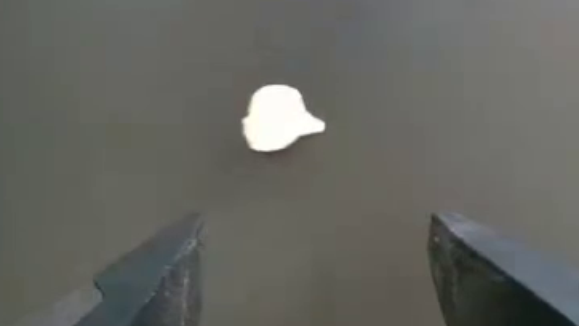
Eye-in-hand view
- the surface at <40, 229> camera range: 277 mm
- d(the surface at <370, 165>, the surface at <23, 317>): 197 mm
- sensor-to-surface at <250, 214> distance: 277 mm
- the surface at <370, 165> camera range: 282 mm
